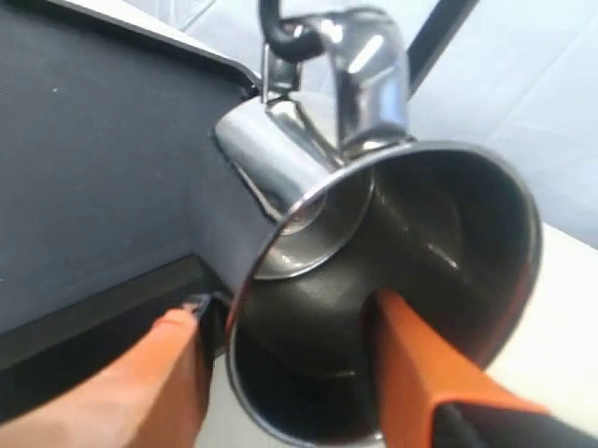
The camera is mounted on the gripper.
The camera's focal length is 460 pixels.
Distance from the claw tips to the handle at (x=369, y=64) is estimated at 7 centimeters.
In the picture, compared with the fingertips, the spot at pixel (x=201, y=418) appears lower.
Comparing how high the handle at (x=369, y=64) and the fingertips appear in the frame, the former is higher.
